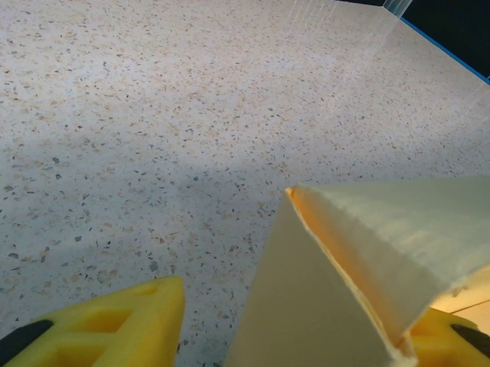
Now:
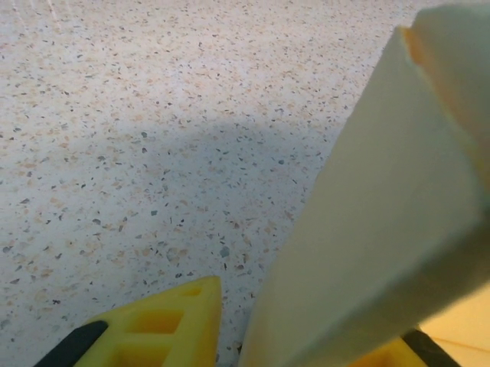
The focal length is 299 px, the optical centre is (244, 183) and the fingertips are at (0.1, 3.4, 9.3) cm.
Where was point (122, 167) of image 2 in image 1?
[36, 196]
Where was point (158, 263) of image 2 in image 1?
[90, 287]
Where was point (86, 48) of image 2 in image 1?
out of view
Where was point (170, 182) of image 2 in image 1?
[91, 206]
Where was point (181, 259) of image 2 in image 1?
[113, 279]
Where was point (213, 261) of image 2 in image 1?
[144, 277]
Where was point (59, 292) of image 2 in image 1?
out of view
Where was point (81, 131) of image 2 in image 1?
out of view
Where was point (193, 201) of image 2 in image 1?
[117, 223]
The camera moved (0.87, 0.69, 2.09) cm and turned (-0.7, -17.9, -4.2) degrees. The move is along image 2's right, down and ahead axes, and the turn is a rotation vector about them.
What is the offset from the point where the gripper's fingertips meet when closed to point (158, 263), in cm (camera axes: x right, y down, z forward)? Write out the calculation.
Same point in image 1: (90, 287)
Lens distortion: small
Without the rotation = (90, 287) rotated by (0.7, 17.9, 4.2) degrees = (189, 265)
Disparity in x = 189 - 158 = 31 px
Pixels from centre = 189 - 244 = -55 px
Depth = (focal length · move right - pixels from centre · move ahead) / disparity = (299 · 0.87 - (-55) · 2.09) / 31 = (260.13 - (-114.95)) / 31 = 375.08 / 31 = 12.1 cm
Right of the camera = (x - centre x) · depth / focal length = (158 - 244) · 12.1 / 299 = -3.5 cm
Down from the camera = (y - centre y) · depth / focal length = (263 - 183) · 12.1 / 299 = 3.2 cm
From the fingertips = (right, down, depth) - fingertips = (-3.5, 3.2, 12.1) - (0.1, 3.4, 9.3) = (-3.6, -0.2, 2.8) cm
Between the fingers? no
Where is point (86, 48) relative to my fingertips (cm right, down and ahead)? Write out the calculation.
Same point in image 1: out of view, so can't triangulate
Estimated depth ≈ 21.3 cm
Right of the camera ≈ -11.4 cm
Down from the camera ≈ -9.7 cm
From the fingertips = (right, down, depth) - fingertips = (-11.4, -9.7, 21.3) - (0.1, 3.4, 9.3) = (-11.5, -13.1, 12.0) cm
Between the fingers? no
